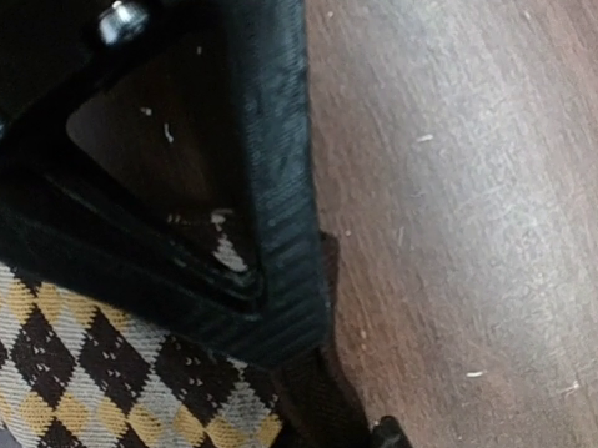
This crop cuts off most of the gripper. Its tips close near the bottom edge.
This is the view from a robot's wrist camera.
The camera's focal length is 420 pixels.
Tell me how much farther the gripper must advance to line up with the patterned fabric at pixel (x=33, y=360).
1.5 cm
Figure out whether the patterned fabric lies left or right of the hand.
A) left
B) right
A
